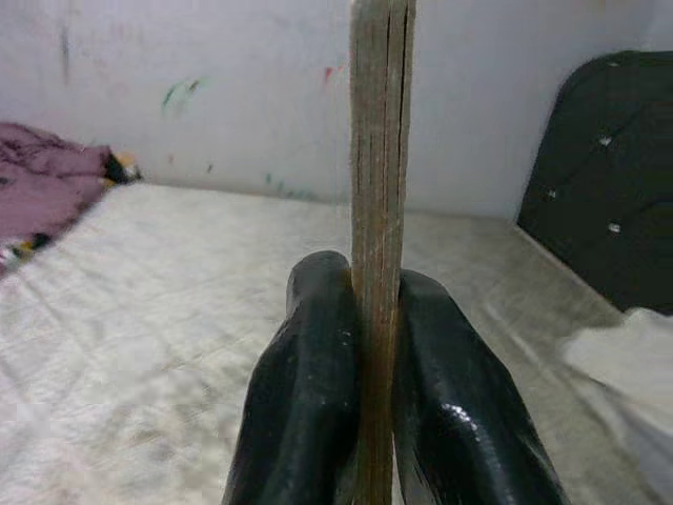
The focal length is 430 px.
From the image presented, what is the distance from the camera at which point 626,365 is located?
0.633m

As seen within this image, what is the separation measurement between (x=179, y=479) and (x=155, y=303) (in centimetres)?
36.8

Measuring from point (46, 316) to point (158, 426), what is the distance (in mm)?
326

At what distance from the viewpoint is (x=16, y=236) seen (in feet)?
2.819

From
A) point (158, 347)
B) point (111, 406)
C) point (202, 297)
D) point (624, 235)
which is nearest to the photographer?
point (111, 406)

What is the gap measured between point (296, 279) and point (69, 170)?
4.315 ft

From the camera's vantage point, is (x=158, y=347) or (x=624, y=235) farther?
(x=624, y=235)

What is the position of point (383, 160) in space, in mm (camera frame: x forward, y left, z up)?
(76, -8, 16)

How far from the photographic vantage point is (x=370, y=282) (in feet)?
0.266

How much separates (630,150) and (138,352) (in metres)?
1.118

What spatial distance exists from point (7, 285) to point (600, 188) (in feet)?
4.310

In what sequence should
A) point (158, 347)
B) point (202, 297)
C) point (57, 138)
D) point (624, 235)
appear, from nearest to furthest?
1. point (158, 347)
2. point (202, 297)
3. point (624, 235)
4. point (57, 138)

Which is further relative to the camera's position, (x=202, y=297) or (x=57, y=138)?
(x=57, y=138)

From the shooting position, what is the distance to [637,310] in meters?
0.697

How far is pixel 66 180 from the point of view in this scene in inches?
44.43

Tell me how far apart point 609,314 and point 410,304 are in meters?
1.078

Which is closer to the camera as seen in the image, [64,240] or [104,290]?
[104,290]

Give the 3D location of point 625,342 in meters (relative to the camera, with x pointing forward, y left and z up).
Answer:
(0.665, -0.447, -0.141)

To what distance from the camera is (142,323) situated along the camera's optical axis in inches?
28.36

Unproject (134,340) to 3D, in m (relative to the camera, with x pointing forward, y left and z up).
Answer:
(0.680, 0.330, -0.141)

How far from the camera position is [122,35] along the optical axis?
1.168 metres

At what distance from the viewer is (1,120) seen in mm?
1237

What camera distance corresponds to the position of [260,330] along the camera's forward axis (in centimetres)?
74.4
